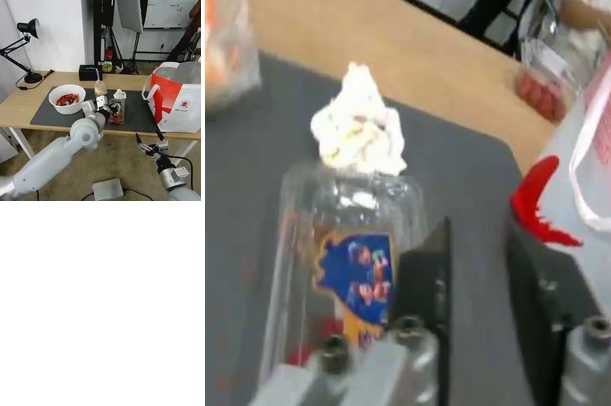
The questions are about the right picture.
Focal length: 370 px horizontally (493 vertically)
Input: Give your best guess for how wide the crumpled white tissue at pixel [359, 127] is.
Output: approximately 3.5 inches
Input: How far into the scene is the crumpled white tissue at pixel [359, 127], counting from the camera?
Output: approximately 13.6 inches
